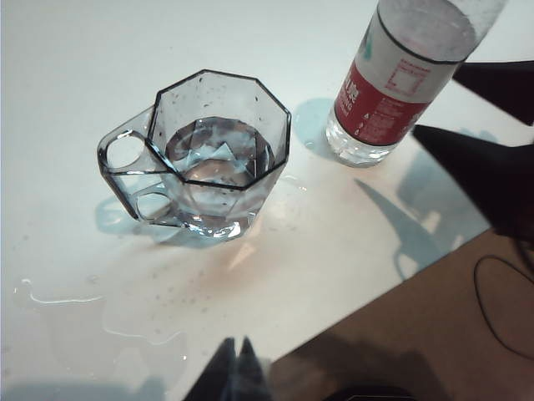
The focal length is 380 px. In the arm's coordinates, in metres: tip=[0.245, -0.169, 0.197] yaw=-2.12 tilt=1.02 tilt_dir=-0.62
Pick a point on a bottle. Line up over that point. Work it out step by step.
Bottle: at (392, 83)
Where the gripper would land: (223, 389)
Offset right in the image ≈ 0.092 m
Offset up in the image ≈ 0.175 m
Image right, in the arm's axes = (cos(yaw), sin(yaw)) = (cos(-2.12), sin(-2.12)) = (-0.522, -0.853)
Image up, in the arm's axes = (-sin(yaw), cos(yaw)) = (0.853, -0.522)
Move = offset right × image right + offset up × image up = 0.092 × (-0.522, -0.853) + 0.175 × (0.853, -0.522) = (0.101, -0.170) m
Goal = tip + move = (0.245, -0.169) + (0.101, -0.170) = (0.346, -0.339) m
Length of the move = √(0.101² + (-0.170)²) = 0.198 m
Already lined up (within 0.02 m)? 0.198 ≥ 0.02, so no
